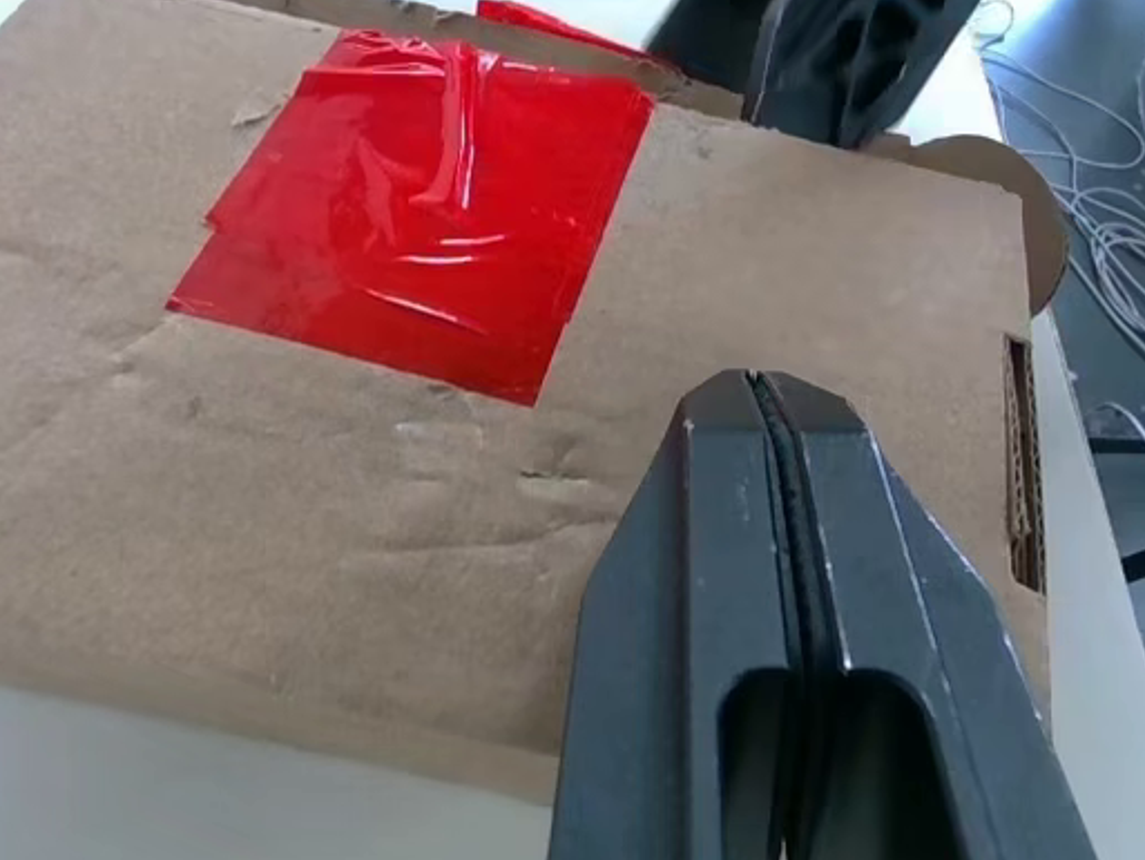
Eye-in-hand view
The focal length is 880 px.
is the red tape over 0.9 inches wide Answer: yes
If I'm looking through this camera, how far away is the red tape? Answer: 4.6 inches
